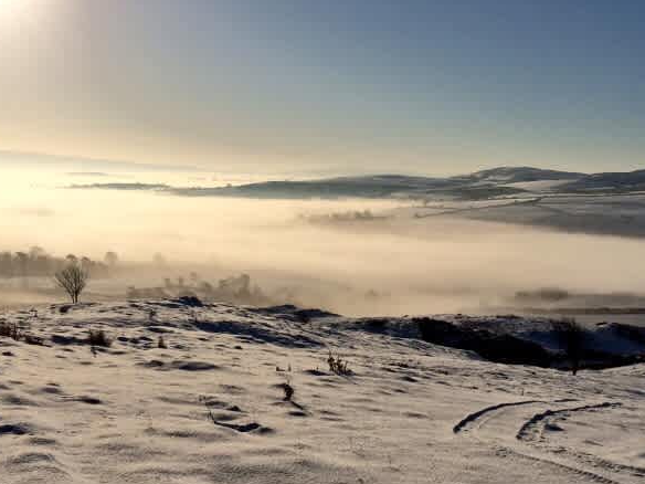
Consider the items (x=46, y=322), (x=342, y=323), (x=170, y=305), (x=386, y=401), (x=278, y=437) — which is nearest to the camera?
(x=278, y=437)

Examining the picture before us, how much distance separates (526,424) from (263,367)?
5.90 metres

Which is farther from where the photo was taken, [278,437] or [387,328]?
[387,328]

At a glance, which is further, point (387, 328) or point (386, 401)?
point (387, 328)

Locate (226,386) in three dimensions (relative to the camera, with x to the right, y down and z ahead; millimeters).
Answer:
(-1533, 2320, 10874)

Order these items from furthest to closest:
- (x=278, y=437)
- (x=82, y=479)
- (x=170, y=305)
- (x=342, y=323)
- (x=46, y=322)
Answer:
1. (x=342, y=323)
2. (x=170, y=305)
3. (x=46, y=322)
4. (x=278, y=437)
5. (x=82, y=479)

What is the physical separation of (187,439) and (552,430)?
5.21 m

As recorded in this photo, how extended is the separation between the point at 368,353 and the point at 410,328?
36.1 meters

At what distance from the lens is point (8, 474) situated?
5.66 m

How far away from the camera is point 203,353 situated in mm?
15278

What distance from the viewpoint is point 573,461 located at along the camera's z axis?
24.1 feet

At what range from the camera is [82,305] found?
2555 cm

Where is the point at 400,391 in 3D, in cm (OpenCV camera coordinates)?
(149, 278, 1236)

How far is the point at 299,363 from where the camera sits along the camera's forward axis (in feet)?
50.6

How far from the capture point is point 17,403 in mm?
8528

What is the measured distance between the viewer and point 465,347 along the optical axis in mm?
54465

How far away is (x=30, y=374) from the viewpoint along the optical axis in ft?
35.4

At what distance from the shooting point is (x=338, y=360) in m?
15.5

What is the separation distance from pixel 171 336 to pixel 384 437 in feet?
37.8

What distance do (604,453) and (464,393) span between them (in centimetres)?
500

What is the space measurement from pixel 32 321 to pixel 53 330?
4057mm

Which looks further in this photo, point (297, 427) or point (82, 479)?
point (297, 427)

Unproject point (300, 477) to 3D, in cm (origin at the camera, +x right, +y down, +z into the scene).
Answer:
(-18, 212, 609)
